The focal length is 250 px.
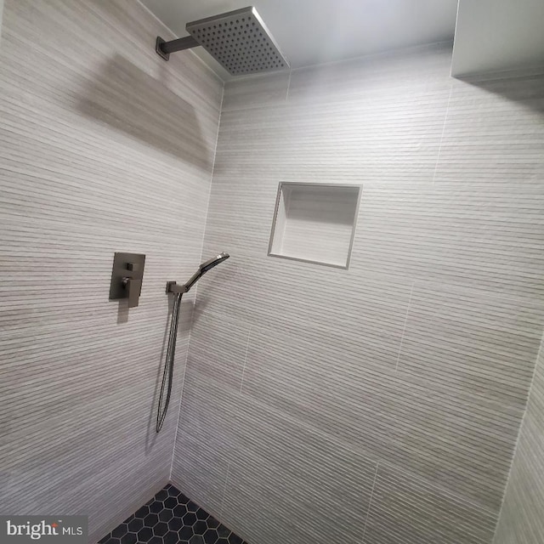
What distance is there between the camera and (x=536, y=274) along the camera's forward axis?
69 centimetres

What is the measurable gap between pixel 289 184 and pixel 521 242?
2.51ft

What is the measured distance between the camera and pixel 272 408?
1.04 meters

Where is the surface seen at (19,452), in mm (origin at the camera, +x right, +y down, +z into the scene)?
(-765, 549, 761)

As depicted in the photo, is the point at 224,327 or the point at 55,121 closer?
the point at 55,121

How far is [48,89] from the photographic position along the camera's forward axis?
693 mm

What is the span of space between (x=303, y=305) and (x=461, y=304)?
510 millimetres

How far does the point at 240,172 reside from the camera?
1158 millimetres

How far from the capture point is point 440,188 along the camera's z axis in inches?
31.2

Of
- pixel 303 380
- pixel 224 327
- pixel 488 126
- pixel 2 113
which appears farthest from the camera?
pixel 224 327

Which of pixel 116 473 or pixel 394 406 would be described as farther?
pixel 116 473

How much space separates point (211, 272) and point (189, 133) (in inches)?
24.7

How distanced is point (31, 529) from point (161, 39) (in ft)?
5.68

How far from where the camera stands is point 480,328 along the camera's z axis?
737 millimetres

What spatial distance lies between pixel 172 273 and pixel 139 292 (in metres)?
0.18

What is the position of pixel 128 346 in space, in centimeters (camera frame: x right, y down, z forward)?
(-59, 30, 103)

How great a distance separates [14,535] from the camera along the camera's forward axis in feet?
2.47

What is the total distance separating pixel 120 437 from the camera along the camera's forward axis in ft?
3.44

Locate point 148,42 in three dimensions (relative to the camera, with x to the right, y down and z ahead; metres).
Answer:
(-0.45, -0.83, 0.90)

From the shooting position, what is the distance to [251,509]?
1.08 meters

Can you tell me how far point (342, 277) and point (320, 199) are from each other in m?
0.36

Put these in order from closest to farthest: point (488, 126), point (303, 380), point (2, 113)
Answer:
point (2, 113), point (488, 126), point (303, 380)

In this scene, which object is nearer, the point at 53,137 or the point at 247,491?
the point at 53,137
